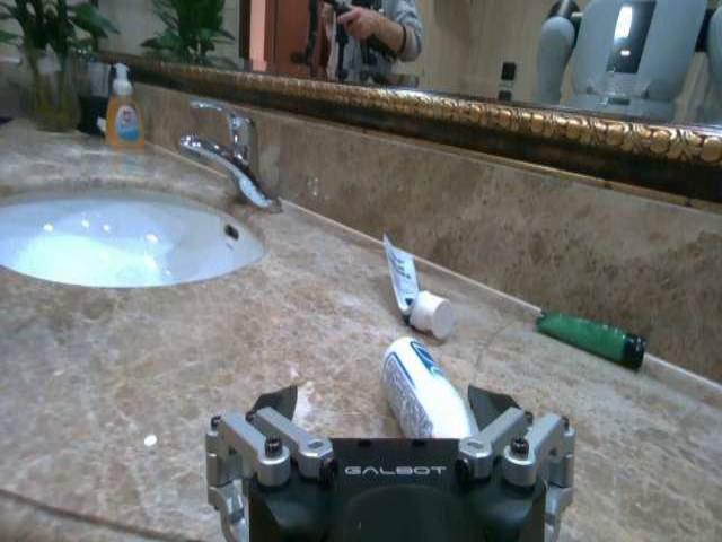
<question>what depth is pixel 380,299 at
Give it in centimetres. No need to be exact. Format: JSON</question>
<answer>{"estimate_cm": 43}</answer>
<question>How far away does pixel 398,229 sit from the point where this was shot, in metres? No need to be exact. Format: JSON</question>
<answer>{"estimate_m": 0.58}</answer>
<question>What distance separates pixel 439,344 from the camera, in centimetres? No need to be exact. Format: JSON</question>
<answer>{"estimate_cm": 36}</answer>
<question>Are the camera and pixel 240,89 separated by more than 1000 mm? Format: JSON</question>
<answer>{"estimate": false}</answer>
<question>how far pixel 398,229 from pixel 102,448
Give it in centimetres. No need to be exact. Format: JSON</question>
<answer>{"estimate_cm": 44}</answer>
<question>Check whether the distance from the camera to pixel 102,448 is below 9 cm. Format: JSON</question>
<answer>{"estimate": false}</answer>
